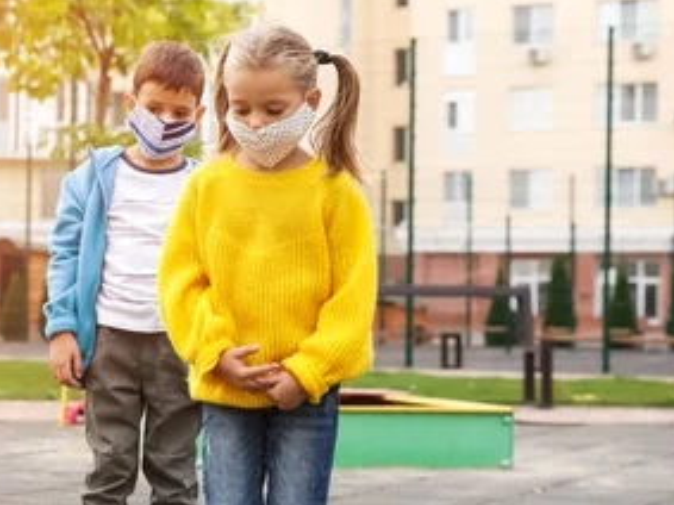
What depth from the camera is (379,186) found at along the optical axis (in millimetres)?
42163

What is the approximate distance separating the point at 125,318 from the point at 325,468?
1225 millimetres

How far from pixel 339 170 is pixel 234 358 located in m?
0.48

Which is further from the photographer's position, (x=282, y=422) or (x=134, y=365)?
(x=134, y=365)

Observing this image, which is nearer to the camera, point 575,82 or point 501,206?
point 575,82

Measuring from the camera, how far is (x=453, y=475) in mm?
10405

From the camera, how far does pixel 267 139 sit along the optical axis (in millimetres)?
4270

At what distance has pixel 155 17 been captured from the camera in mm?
17264

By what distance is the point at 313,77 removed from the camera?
431cm

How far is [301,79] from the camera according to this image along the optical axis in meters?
4.25

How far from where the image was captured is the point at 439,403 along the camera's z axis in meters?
11.2

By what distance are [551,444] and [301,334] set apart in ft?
28.5

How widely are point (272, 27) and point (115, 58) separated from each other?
14.5m

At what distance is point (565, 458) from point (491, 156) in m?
38.2

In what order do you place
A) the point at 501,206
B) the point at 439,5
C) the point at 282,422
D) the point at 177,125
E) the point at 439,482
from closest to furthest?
the point at 282,422, the point at 177,125, the point at 439,482, the point at 501,206, the point at 439,5

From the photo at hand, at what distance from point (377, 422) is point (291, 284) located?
6.48m

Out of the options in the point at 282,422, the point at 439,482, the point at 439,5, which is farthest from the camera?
the point at 439,5

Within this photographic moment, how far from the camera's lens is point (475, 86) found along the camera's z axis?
50.1 m

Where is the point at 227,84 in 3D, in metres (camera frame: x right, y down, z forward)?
(-0.23, -0.36, 4.32)

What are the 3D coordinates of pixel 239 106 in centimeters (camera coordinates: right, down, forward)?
(-21, -31, 429)

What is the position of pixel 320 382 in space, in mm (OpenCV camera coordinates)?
(-35, 273, 4258)

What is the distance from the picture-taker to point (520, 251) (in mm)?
49625
